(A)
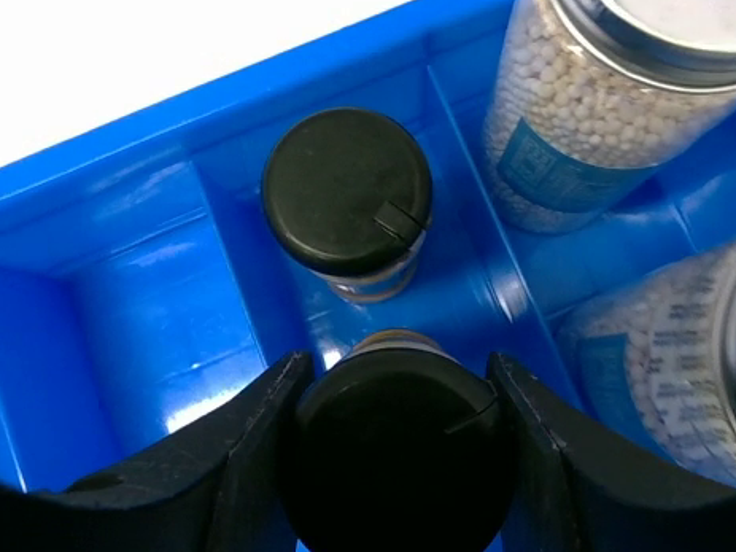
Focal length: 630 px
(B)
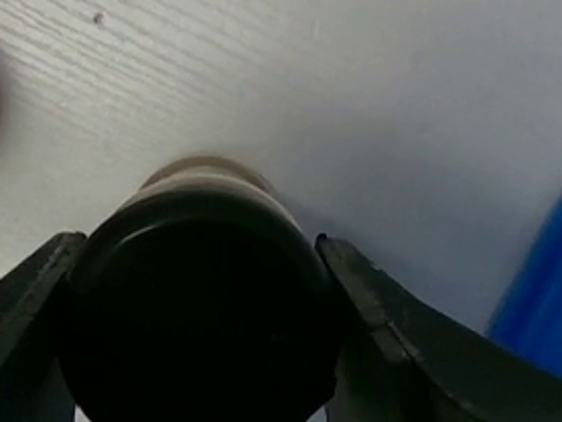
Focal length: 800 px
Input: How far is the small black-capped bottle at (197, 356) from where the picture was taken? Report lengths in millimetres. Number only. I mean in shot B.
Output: 117
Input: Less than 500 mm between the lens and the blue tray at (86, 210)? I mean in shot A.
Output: Yes.
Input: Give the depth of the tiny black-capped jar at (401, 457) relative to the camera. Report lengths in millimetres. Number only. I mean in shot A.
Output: 101
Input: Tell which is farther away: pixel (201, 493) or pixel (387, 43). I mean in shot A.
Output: pixel (387, 43)
